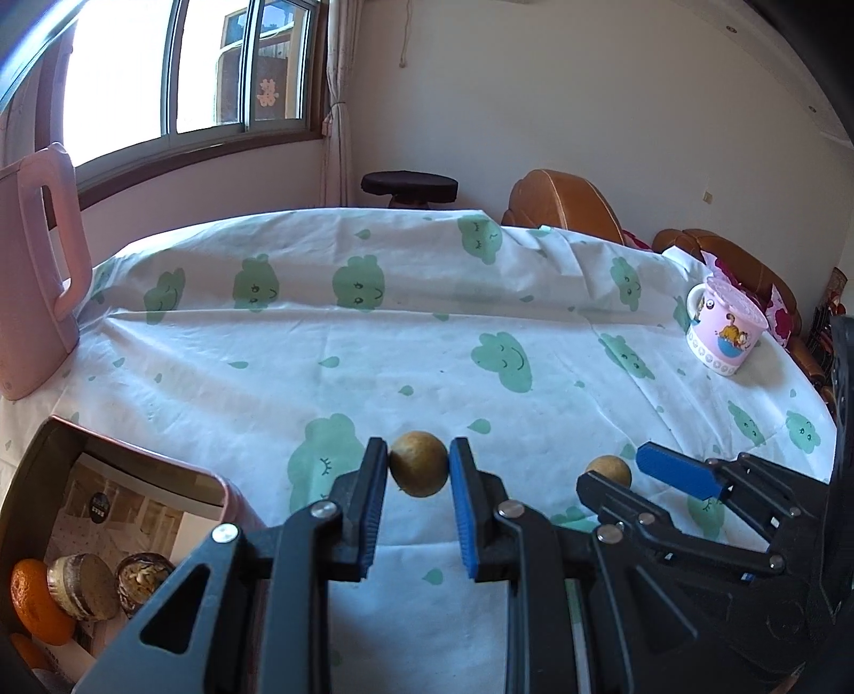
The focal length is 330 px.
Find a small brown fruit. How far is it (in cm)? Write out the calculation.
Position in the image: (419, 456)
Endpoints: (418, 431), (418, 497)
Size in the image = 497 − 431 = 66 px
Real size ≈ 2.6 cm
Depth = focal length × real size / size in the image = 330 × 2.6 / 66 = 13.0 cm
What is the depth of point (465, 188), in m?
2.06
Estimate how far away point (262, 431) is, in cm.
16.2
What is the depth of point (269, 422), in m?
0.17
